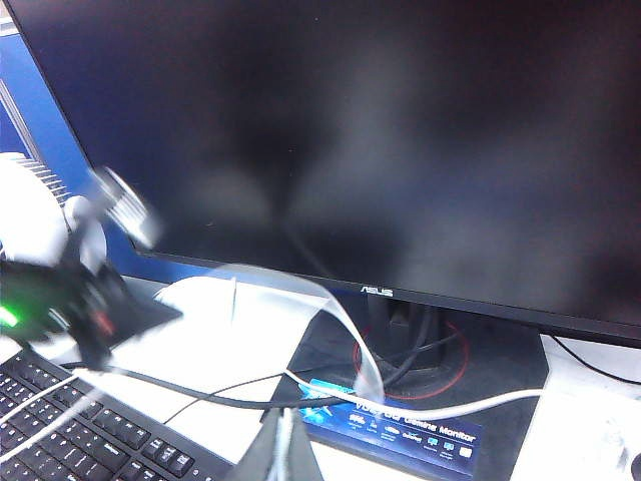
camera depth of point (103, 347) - 31.0 centimeters
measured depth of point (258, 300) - 65.0 centimeters
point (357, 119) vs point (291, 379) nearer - point (357, 119)
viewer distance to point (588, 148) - 25.2 centimeters
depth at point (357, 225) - 35.8 centimeters
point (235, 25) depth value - 30.1 centimeters
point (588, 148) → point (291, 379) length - 37.1 centimeters
